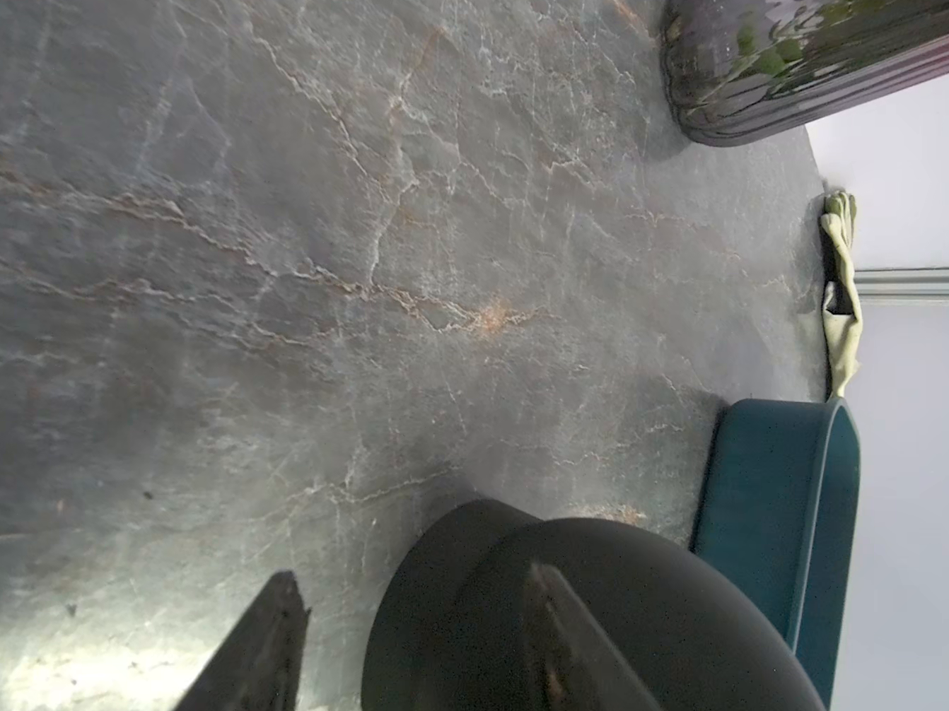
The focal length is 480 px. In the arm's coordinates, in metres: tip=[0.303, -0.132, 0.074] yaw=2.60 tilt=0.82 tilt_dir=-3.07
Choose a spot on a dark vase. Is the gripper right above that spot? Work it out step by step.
Dark vase: at (844, 6)
Where the gripper would land: (272, 507)
Gap right in the picture ≈ 0.248 m
Gap up in the picture ≈ 0.188 m
Picture right, in the arm's axes = (cos(yaw), sin(yaw)) = (cos(2.60), sin(2.60)) = (-0.857, 0.516)
Picture up, in the arm's axes = (-sin(yaw), cos(yaw)) = (-0.516, -0.857)
Move = gap right × picture right + gap up × picture up = 0.248 × (-0.857, 0.516) + 0.188 × (-0.516, -0.857) = (-0.310, -0.033) m
New position = tip + move = (0.303, -0.132) + (-0.310, -0.033) = (-0.007, -0.165) m
Distance to move = √((-0.310)² + (-0.033)²) = 0.312 m
Lined up (within 0.02 m)? 0.312 ≥ 0.02, so no
